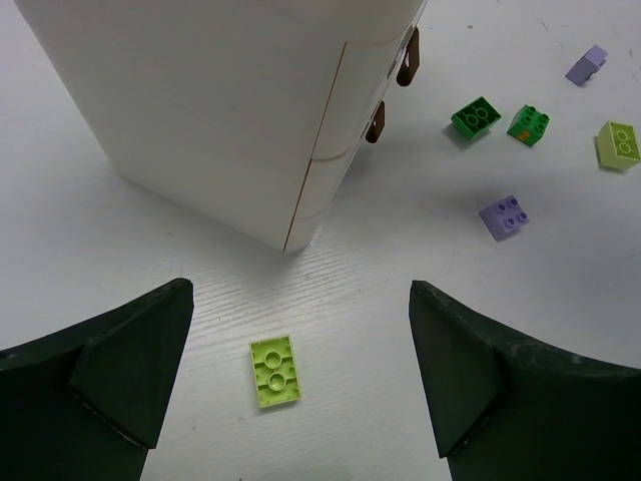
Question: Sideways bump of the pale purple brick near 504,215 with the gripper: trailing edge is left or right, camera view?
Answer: Left

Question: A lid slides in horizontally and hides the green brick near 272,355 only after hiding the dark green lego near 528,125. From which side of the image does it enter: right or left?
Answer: Right

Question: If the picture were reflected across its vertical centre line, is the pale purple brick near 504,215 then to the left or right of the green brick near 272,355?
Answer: Left

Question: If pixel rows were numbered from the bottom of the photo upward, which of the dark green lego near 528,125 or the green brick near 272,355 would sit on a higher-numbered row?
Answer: The dark green lego

